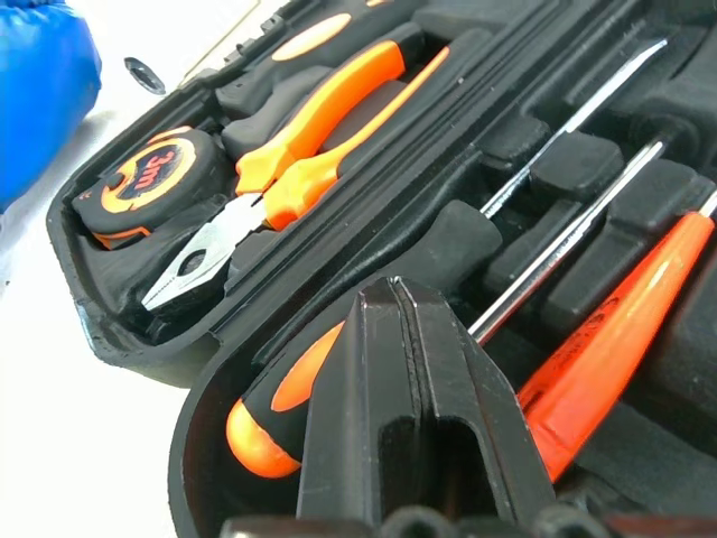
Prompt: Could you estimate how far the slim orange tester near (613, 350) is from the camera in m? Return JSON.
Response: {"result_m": 0.073}

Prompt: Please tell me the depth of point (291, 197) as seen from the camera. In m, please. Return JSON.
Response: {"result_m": 0.123}

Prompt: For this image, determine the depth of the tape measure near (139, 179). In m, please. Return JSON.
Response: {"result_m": 0.159}

